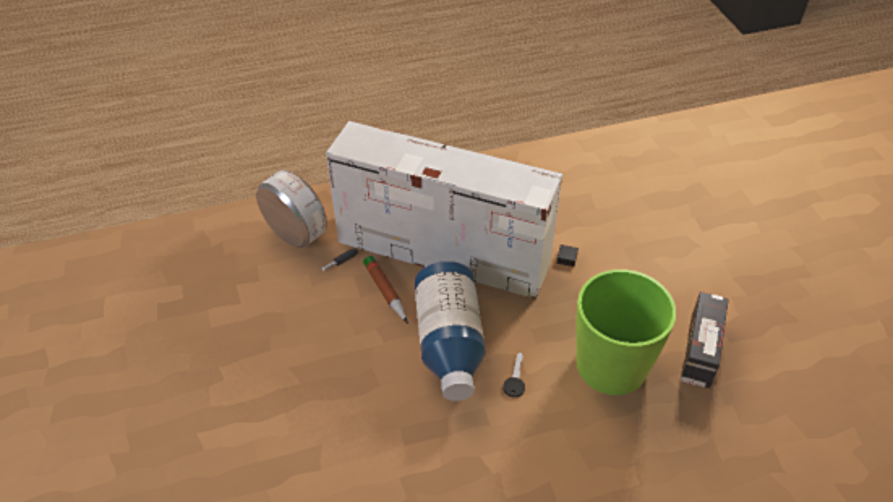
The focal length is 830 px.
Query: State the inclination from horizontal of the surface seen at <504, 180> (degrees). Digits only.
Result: 0
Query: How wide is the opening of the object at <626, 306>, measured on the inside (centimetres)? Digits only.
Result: 8.3
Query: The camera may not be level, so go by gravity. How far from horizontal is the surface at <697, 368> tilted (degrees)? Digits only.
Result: 89
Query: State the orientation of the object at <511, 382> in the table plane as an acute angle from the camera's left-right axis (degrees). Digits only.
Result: 87
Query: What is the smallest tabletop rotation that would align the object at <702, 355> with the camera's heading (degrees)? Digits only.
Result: 19
